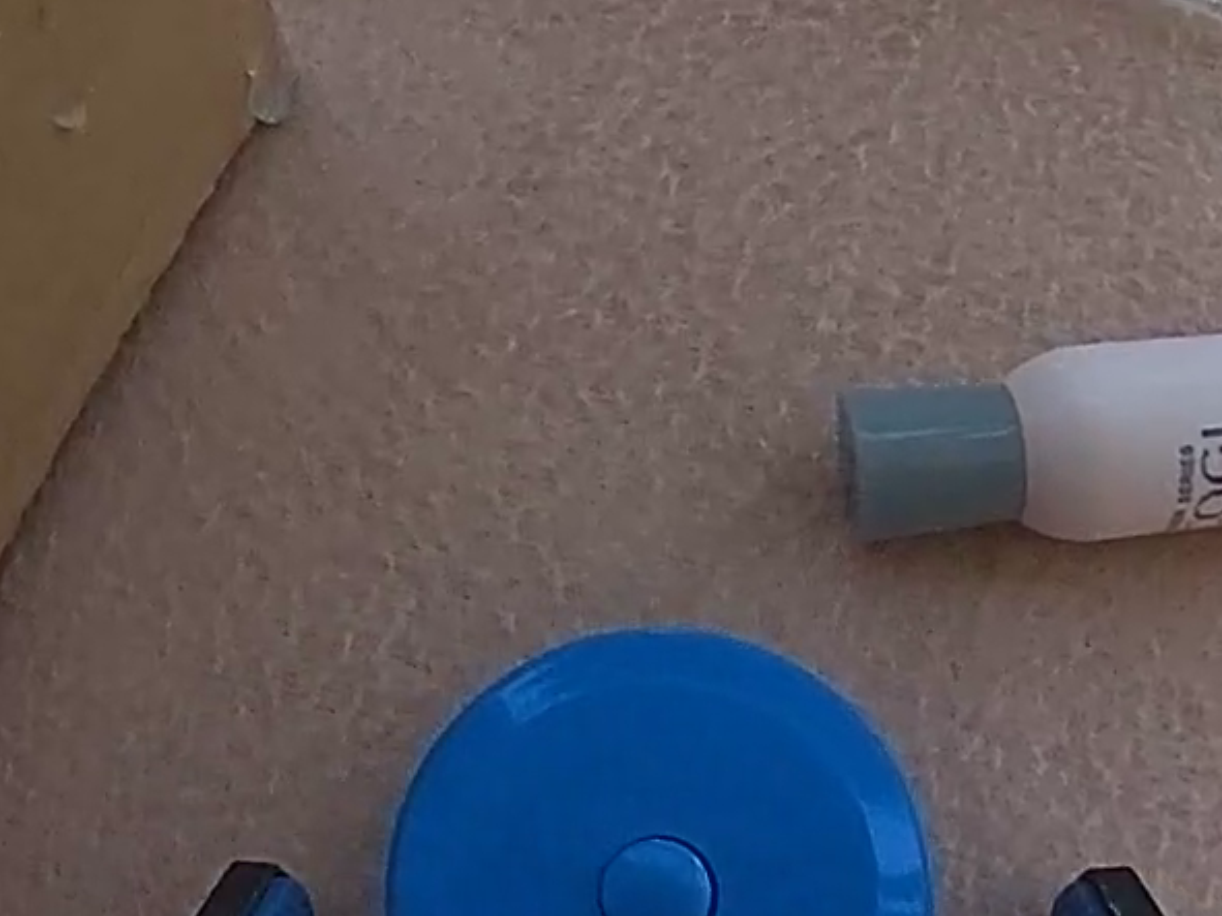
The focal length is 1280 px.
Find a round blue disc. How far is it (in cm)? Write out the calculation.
Pixel: (664, 871)
Edge pixels: (386, 912), (931, 886)
Apparent size = sqrt((931 - 386)^2 + (912 - 886)^2) = 546 px
Actual size: about 4.9 cm
Depth = focal length * actual size / apparent size = 1280 * 4.9 / 546 = 11.5 cm
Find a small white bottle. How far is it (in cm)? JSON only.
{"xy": [1169, 433], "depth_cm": 11.8}
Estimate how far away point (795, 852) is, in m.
0.11
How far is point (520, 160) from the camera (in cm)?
15.0
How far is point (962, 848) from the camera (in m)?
0.12
